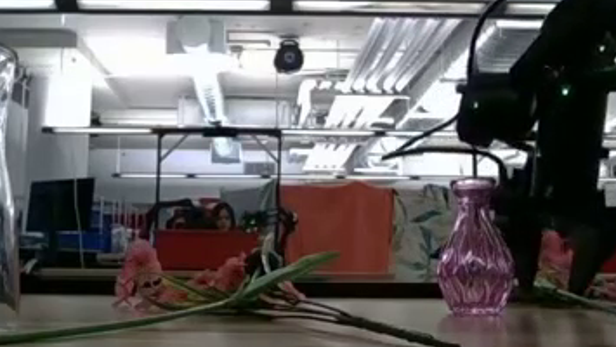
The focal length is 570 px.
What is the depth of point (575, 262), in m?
0.55
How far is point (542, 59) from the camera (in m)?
0.53
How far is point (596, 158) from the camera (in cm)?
51.2
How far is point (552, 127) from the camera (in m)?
0.52
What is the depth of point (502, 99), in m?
0.56
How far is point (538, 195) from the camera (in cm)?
52.8
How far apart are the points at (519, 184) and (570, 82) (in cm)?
10.6
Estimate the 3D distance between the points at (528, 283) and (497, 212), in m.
0.08
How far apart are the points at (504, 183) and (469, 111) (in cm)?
8.1
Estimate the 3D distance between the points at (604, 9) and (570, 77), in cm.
6.2
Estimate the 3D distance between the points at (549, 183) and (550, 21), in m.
0.15
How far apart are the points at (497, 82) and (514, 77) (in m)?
0.02
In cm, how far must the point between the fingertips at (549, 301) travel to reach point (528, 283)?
3.2
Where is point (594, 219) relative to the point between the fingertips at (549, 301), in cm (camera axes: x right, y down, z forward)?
4.1, -7.7, -0.4
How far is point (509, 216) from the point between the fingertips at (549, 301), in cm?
9.5
